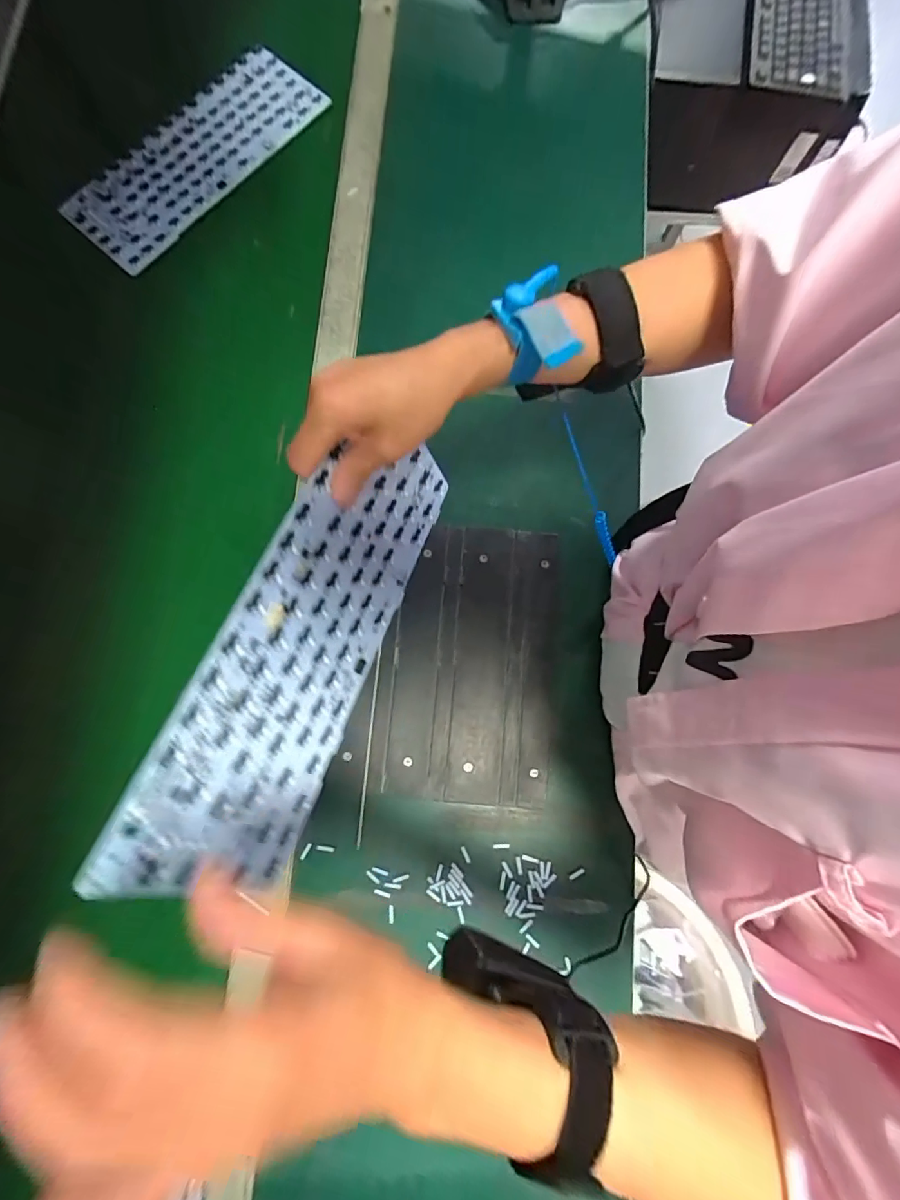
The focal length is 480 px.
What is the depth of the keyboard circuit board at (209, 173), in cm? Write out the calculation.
Edges: (94, 245), (297, 71)
Physical size ≈ 30.2 cm
Apparent size = √((297 − 94)² + (245 − 71)²) = 267 px
Depth = focal length × physical size ÷ apparent size = 480 × 30.2 ÷ 267 = 54.3 cm
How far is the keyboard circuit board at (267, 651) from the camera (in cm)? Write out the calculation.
Edges: (424, 446), (166, 897)
Physical size ≈ 32.0 cm
Apparent size = √((424 − 166)² + (897 − 446)²) = 520 px
Depth = focal length × physical size ÷ apparent size = 480 × 32.0 ÷ 520 = 29.5 cm
